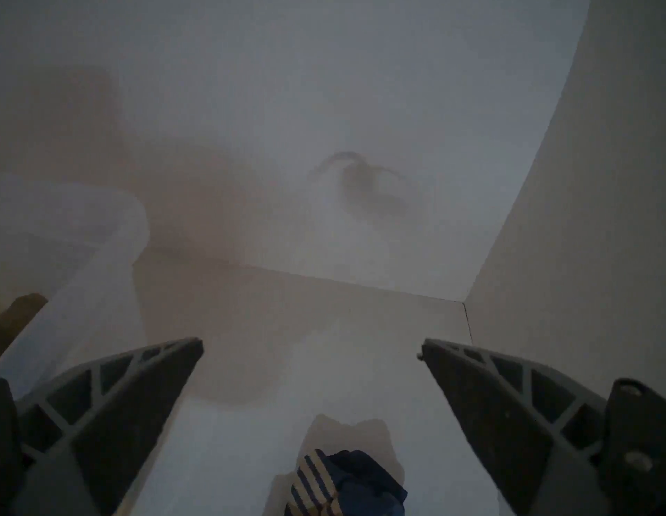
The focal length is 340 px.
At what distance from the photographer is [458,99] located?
31.2cm

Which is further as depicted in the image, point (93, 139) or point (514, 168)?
point (93, 139)

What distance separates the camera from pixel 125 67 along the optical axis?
32.3cm

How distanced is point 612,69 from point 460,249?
251 mm

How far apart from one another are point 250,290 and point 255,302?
2.2 centimetres

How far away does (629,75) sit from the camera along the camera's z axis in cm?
19.9

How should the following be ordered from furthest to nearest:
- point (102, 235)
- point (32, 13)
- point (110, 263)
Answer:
point (32, 13)
point (102, 235)
point (110, 263)

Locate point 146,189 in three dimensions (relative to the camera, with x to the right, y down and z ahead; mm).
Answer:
(-246, -90, 421)

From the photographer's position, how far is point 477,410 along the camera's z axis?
8.1cm

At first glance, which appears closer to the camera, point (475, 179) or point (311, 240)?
point (475, 179)

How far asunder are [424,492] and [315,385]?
0.480ft

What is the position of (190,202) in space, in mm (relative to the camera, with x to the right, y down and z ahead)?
(-185, -72, 426)

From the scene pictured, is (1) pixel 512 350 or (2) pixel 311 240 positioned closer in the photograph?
(1) pixel 512 350

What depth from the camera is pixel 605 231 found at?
0.226 m

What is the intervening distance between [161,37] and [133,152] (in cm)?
14.8

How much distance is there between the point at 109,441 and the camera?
2.38 inches

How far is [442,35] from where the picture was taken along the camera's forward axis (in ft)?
0.911

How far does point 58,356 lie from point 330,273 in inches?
14.25

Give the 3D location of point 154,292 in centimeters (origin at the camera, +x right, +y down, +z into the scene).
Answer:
(-23.4, 4.6, 42.4)

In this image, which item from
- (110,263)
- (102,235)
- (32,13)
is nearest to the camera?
(110,263)

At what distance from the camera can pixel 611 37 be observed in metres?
0.214

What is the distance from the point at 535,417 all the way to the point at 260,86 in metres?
0.352

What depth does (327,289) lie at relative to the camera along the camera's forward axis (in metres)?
0.470
